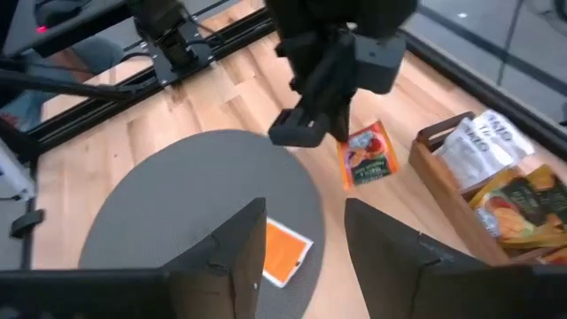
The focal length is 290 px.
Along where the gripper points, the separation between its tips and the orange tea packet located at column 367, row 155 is 0.24 meters.
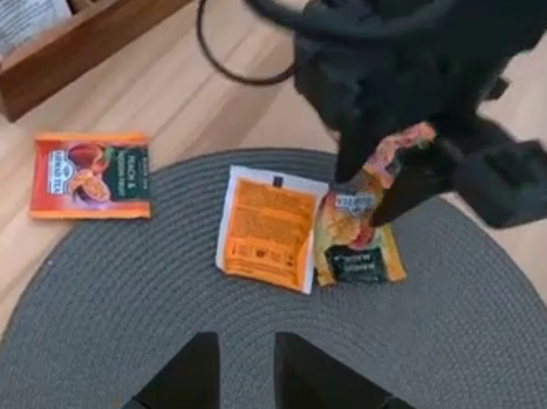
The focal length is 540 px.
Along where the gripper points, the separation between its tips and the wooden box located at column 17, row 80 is 0.26 meters.
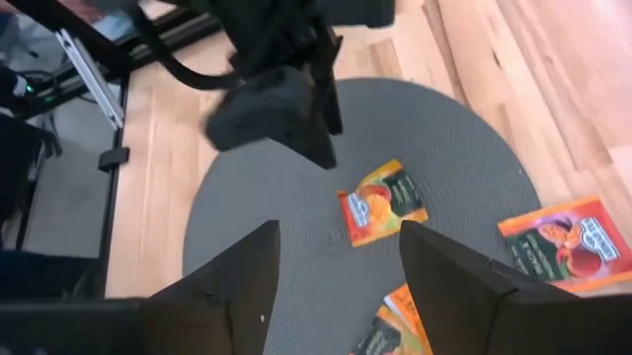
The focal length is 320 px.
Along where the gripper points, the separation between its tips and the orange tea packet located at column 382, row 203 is 0.19 meters.
